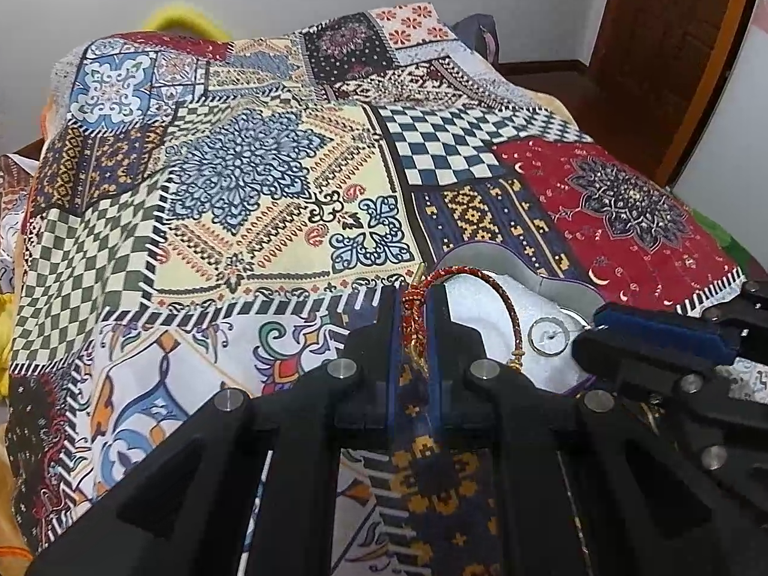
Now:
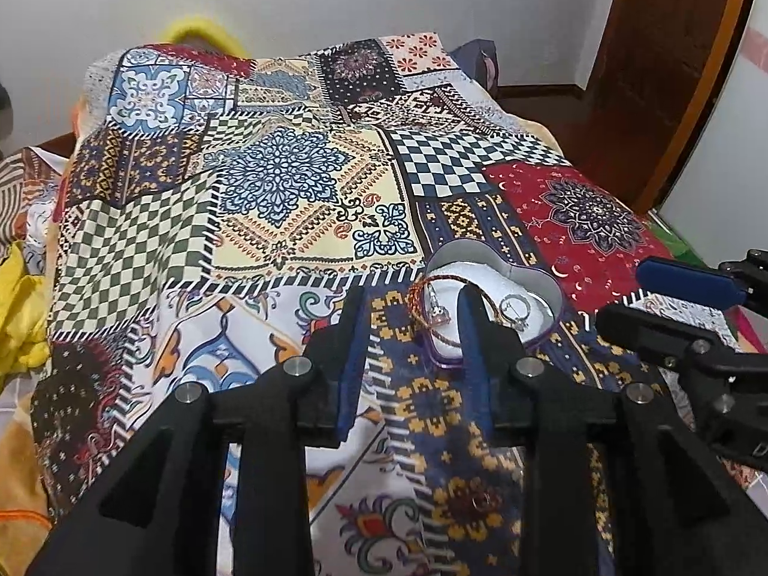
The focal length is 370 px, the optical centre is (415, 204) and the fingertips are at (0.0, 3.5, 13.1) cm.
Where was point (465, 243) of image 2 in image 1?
[478, 247]
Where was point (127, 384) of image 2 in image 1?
[72, 435]
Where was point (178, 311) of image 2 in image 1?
[111, 351]
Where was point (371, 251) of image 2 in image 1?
[354, 261]
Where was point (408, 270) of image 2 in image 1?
[403, 286]
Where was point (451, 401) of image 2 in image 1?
[465, 466]
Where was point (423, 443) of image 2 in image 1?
[427, 526]
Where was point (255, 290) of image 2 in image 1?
[204, 320]
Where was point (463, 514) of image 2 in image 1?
out of view
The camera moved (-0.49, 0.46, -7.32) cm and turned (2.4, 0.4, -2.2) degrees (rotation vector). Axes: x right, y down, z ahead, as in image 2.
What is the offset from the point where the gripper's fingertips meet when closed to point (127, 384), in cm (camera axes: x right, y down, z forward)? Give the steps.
Same point in image 1: (72, 435)
Lens distortion: too large to triangulate
Depth by eye ≈ 16.9 cm
Right of the camera ≈ -19.4 cm
Down from the camera ≈ 12.2 cm
From the fingertips = (right, down, depth) − fingertips = (-19.4, 12.2, 16.9) − (0.0, 3.5, 13.1) = (-19.4, 8.7, 3.8) cm
Between the fingers? no
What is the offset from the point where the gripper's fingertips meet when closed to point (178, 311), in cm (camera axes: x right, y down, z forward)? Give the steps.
Same point in image 1: (111, 351)
Lens distortion: too large to triangulate
Depth by eye ≈ 20.0 cm
Right of the camera ≈ -15.7 cm
Down from the camera ≈ 7.1 cm
From the fingertips = (right, down, depth) − fingertips = (-15.7, 7.1, 20.0) − (0.0, 3.5, 13.1) = (-15.7, 3.6, 6.9) cm
Between the fingers? no
